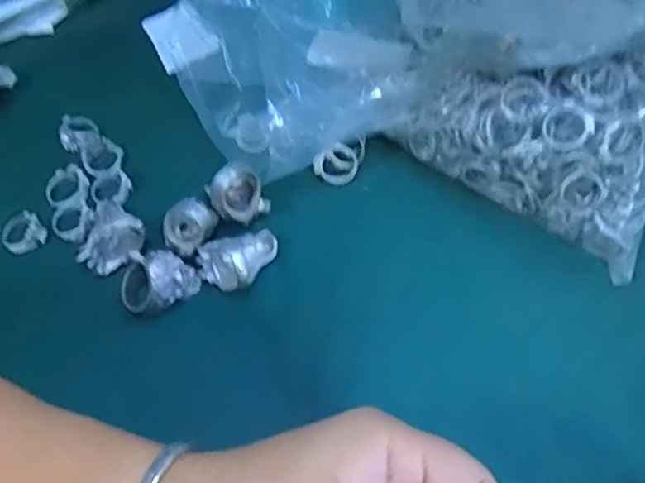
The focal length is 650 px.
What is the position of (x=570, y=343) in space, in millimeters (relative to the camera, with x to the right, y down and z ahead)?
(115, 47, 299)

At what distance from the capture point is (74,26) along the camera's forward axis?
1.417 ft

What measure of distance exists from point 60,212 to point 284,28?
6.09 inches

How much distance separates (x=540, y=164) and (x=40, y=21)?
12.92 inches

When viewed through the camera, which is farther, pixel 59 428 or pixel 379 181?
pixel 379 181

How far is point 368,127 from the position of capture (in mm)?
336

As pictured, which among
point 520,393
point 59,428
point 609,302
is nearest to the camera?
point 59,428

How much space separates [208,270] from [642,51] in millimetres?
232

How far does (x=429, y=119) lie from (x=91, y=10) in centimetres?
25.3

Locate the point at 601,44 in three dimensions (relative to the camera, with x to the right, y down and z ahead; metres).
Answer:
(0.130, -0.092, 0.301)

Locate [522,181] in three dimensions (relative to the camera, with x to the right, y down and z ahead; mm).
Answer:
(101, -30, 327)

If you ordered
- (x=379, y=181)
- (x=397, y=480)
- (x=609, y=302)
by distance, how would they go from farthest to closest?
(x=379, y=181) → (x=609, y=302) → (x=397, y=480)

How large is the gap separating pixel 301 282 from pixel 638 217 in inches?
6.59

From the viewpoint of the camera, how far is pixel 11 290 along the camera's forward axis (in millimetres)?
326

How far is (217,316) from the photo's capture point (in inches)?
12.55

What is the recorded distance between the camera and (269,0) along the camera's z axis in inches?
13.04

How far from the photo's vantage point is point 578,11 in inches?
11.62

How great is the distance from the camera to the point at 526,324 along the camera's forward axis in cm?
30.4

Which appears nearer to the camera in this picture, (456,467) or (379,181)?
(456,467)

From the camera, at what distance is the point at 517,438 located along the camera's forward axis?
0.276 metres

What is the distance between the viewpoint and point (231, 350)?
30.7 cm

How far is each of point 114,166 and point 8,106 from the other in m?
0.101
